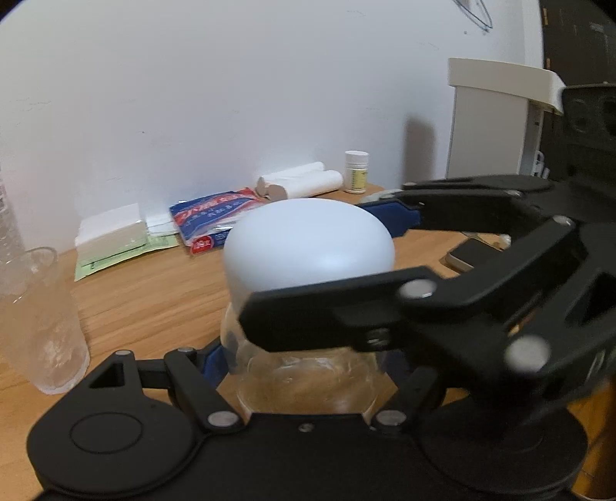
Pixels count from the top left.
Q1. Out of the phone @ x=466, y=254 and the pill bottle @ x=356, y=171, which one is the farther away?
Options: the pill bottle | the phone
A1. the pill bottle

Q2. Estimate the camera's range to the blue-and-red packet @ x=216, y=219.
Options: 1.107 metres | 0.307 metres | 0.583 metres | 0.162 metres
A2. 0.307 metres

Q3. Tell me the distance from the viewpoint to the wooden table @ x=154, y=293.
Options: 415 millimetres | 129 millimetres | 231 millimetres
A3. 231 millimetres

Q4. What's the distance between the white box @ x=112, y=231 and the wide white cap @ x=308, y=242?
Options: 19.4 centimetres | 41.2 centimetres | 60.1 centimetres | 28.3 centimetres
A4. 28.3 centimetres

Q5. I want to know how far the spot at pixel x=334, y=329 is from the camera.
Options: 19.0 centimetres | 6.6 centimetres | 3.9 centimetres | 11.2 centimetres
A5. 6.6 centimetres

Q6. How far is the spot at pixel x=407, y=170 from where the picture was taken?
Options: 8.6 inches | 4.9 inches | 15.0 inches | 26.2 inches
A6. 26.2 inches

